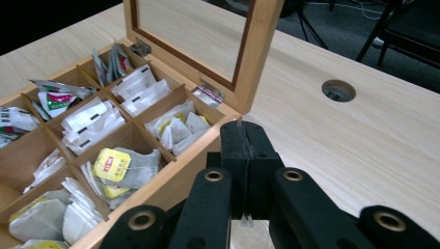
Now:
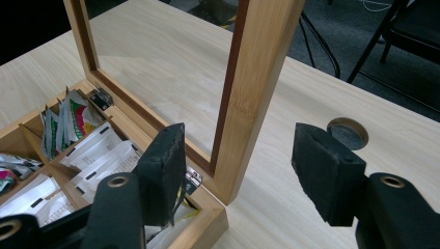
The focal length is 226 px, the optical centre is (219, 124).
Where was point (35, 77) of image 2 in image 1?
[73, 47]
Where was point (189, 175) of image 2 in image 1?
[214, 96]
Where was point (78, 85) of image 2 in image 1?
[121, 41]
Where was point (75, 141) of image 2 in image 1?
[122, 76]
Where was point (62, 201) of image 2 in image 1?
[113, 117]
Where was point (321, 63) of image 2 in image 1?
hidden
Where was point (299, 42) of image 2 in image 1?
hidden
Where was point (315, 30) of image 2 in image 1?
[317, 34]
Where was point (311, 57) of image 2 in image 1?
hidden
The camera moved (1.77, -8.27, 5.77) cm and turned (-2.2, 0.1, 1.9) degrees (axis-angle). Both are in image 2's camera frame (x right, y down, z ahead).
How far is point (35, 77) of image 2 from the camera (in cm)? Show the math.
Same point in image 1: (73, 47)
Lens distortion: small
With the camera's turn undone = (73, 47) rotated by (2.2, -0.1, -1.9) degrees = (68, 42)
Shift in y = 42 - 77 = -35 px
Pixels from centre = 42 - 124 = -82 px
Depth = (focal length * move down - pixels from centre * move ahead) / shift = (226 * (-8.27) - (-82) * 5.77) / (-35) = (-1869.02 - (-473.14)) / (-35) = -1395.88 / (-35) = 39.9 cm
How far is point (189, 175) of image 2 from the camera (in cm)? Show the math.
Same point in image 1: (214, 96)
Lens distortion: small
With the camera's turn undone = (214, 96) rotated by (2.2, -0.1, -1.9) degrees = (213, 87)
Shift in y = 87 - 175 = -88 px
Pixels from centre = 87 - 124 = -37 px
Depth = (focal length * move down - pixels from centre * move ahead) / shift = (226 * (-8.27) - (-37) * 5.77) / (-88) = (-1869.02 - (-213.49)) / (-88) = -1655.53 / (-88) = 18.8 cm
